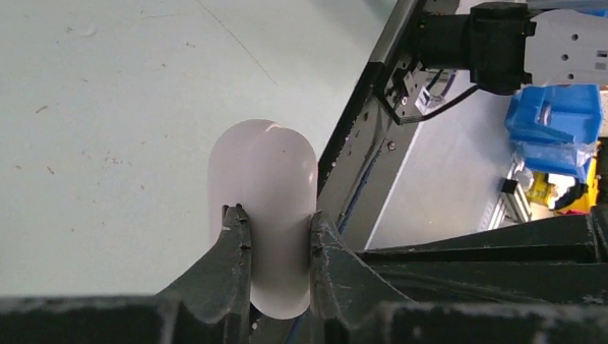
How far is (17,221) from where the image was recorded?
254 mm

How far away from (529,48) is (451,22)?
0.328ft

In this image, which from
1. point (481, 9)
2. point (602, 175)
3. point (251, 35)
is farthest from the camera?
point (602, 175)

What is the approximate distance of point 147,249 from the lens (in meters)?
0.32

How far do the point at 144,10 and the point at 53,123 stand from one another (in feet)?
0.31

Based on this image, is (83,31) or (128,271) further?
(128,271)

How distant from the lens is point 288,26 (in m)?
0.38

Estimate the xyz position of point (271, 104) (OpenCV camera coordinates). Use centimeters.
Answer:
(-2.9, -6.0, 38.6)

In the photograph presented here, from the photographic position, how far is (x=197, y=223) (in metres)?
0.35

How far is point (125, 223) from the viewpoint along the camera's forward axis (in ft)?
1.00

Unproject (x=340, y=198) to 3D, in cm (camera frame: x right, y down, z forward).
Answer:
(3.9, 2.9, 48.1)

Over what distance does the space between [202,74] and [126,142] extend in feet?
0.25

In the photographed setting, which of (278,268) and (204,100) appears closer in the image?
(278,268)

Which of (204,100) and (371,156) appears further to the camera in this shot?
(371,156)

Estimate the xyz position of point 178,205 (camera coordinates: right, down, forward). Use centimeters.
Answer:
(-9.7, 2.5, 33.5)

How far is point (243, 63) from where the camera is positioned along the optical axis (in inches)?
13.92

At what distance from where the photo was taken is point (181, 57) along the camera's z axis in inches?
12.30

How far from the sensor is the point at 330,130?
452mm

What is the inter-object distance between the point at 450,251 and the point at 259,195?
6.5 centimetres

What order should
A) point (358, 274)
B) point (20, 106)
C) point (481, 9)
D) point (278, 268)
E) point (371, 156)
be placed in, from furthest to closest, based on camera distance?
point (371, 156), point (481, 9), point (20, 106), point (278, 268), point (358, 274)

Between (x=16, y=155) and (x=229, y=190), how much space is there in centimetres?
17.5

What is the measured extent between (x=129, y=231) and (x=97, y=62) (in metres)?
0.12

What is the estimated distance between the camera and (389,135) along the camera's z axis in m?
0.53
